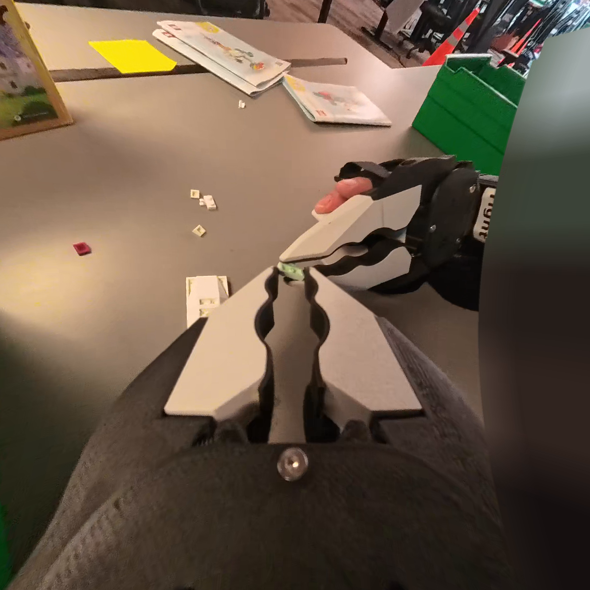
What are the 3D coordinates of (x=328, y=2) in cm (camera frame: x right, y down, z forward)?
(35.4, -307.7, 260.2)

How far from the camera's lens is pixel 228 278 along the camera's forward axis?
21.9 centimetres

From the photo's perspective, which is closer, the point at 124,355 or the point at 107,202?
the point at 124,355

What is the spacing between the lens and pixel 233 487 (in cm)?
4.7

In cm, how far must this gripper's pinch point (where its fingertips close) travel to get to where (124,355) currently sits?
13.1

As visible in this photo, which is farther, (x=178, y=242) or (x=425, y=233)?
(x=178, y=242)

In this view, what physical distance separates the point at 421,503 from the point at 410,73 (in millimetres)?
889

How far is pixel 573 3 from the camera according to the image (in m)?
3.622

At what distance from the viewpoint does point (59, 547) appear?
0.043m

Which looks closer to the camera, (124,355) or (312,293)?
(312,293)

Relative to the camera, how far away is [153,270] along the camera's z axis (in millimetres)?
203

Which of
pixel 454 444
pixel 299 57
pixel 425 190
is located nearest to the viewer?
pixel 454 444

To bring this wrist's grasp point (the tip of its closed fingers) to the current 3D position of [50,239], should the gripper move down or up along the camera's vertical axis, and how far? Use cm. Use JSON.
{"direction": "up", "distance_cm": 2.8}

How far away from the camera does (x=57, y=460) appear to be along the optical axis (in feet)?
0.448

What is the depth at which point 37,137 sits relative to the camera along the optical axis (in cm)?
23.2

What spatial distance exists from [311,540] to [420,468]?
25 mm

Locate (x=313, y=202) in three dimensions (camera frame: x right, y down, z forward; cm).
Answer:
(2.2, -11.2, 29.8)

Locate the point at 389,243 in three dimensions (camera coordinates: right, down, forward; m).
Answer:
(0.068, -0.037, 0.179)

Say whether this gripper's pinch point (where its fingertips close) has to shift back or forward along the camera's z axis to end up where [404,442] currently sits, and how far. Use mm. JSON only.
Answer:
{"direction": "back", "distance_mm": 95}

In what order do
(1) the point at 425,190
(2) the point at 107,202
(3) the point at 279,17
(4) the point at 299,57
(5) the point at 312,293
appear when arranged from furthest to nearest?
(3) the point at 279,17, (4) the point at 299,57, (2) the point at 107,202, (1) the point at 425,190, (5) the point at 312,293

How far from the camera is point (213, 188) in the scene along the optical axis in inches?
10.39

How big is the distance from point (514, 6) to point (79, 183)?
6550mm

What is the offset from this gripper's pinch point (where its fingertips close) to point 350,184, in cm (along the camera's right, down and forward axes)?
(3.8, -6.0, 1.8)

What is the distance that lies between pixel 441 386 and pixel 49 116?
0.371 metres

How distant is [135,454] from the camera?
55 mm

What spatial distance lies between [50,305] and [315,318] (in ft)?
0.618

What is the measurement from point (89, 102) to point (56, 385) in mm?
305
